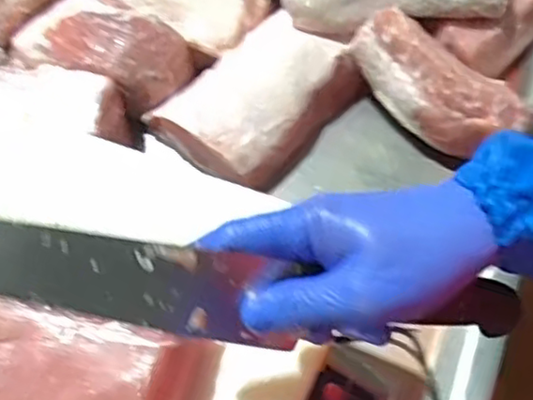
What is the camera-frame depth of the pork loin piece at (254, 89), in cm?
64.9
